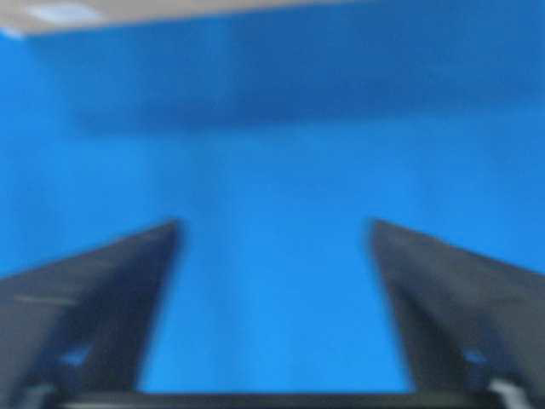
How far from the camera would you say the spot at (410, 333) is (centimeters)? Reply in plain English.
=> The depth of the spot at (410, 333) is 12.9 cm.
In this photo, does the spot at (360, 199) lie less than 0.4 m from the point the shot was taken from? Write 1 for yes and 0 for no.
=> 1
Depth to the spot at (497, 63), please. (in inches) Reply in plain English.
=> The distance between the lens and the spot at (497, 63) is 9.7 in.
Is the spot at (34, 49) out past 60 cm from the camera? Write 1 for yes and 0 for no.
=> 0
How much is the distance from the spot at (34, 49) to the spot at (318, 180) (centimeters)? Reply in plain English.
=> The segment joining the spot at (34, 49) and the spot at (318, 180) has a length of 14.2 cm.
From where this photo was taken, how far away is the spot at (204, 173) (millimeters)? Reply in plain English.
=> The distance from the camera to the spot at (204, 173) is 259 mm.
